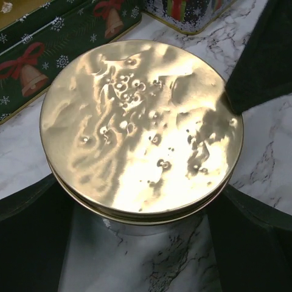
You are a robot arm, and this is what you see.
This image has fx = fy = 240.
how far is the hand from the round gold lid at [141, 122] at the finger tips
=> Approximately 0.062 meters.
